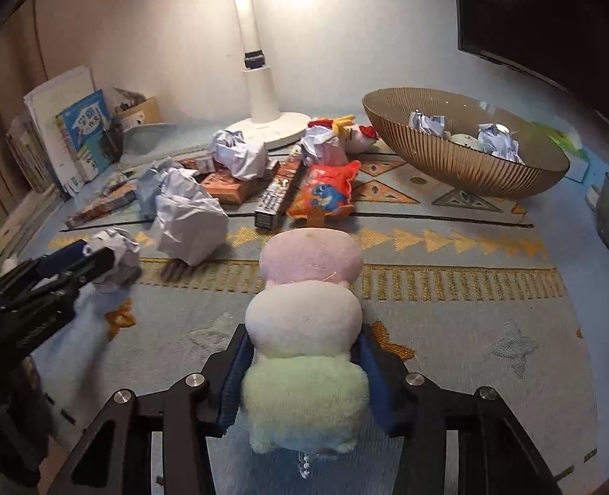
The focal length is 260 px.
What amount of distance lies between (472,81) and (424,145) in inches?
13.71

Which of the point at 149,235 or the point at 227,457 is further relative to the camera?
the point at 149,235

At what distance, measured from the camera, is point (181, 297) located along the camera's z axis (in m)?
0.177

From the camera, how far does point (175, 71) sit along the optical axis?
401 mm

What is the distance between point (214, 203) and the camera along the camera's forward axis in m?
0.190

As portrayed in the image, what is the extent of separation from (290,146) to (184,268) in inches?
9.19

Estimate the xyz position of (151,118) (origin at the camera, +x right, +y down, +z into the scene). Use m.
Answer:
(-0.329, -0.287, 0.429)

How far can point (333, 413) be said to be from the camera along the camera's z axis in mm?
76

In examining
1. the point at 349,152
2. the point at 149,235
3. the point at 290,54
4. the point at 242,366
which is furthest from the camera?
the point at 290,54

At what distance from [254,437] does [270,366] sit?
3.1 centimetres

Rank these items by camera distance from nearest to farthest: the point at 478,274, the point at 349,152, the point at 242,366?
the point at 242,366, the point at 478,274, the point at 349,152

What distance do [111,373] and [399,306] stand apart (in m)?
0.214

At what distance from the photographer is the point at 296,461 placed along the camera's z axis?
0.309 feet

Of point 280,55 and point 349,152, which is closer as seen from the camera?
point 349,152

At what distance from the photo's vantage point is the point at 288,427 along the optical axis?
0.075 meters

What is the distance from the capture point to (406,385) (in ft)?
0.235

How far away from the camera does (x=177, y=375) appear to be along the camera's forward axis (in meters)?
0.133

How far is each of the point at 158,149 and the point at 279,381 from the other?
0.553m

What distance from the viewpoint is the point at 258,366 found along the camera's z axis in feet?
0.309

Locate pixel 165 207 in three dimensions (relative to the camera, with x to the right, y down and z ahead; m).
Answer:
(-0.110, -0.034, 0.179)

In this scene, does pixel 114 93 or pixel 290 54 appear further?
pixel 114 93

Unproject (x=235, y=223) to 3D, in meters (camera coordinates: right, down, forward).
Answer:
(-0.064, -0.023, 0.232)

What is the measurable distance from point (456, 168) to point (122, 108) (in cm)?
63.6
